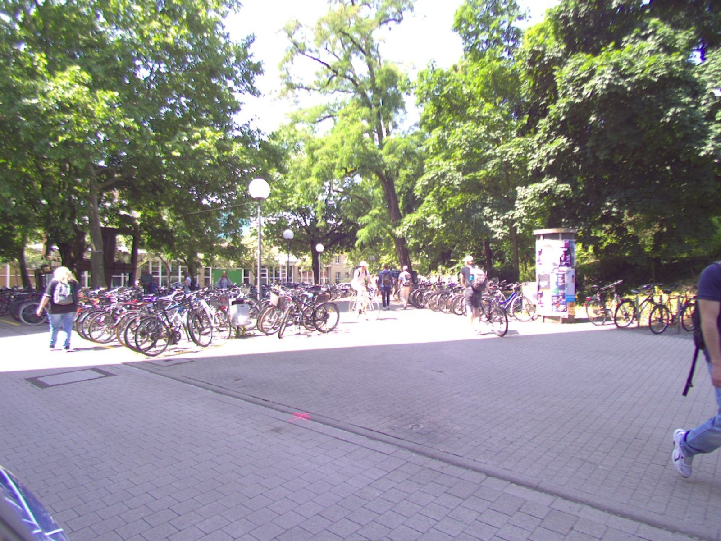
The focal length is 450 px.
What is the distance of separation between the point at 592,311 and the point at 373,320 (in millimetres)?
6898

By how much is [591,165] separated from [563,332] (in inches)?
255

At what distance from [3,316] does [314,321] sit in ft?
47.2

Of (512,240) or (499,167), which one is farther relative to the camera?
(512,240)

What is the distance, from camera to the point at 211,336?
957cm

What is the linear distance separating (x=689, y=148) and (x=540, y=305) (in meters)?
5.51

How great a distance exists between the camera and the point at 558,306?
1187cm

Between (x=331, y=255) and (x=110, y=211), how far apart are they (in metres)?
26.5

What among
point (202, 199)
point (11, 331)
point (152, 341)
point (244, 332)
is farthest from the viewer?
point (202, 199)

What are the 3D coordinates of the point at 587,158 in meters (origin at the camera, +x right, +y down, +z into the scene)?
(7.03, -3.37, 13.70)

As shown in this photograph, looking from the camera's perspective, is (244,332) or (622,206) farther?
(622,206)

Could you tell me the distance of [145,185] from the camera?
23.3 meters

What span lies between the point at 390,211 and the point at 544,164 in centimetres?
2121

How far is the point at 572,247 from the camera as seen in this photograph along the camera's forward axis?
11971 millimetres

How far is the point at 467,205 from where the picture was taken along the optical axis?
1634 cm

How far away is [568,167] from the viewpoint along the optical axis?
14.0 metres

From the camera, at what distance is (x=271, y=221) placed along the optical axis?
48.5 m

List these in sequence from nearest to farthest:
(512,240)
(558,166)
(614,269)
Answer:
1. (558,166)
2. (614,269)
3. (512,240)

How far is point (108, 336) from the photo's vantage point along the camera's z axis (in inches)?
427

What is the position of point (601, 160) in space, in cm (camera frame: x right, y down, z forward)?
(734, -327, 1347)

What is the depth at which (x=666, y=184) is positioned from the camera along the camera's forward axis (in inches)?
514

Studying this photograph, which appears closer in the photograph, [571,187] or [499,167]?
[571,187]

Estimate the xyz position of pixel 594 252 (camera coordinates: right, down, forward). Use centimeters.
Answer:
(944, -71, 1789)
